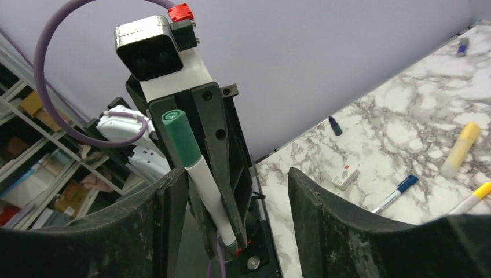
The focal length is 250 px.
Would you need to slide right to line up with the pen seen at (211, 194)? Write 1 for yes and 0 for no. 0
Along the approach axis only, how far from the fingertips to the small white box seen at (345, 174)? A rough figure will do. 8 inches
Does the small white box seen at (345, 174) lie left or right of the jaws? Right
